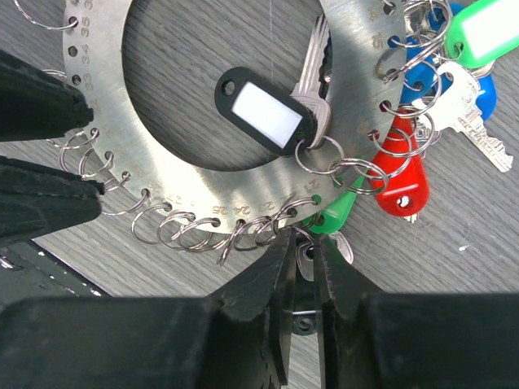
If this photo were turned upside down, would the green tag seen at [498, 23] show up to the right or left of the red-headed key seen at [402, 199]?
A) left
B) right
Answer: A
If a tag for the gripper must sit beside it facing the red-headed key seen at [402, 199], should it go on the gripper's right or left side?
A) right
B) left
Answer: A
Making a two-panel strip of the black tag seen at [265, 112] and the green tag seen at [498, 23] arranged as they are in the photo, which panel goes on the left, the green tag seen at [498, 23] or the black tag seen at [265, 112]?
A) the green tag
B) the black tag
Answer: B
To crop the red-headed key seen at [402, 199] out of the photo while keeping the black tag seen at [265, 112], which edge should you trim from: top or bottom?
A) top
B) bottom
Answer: B
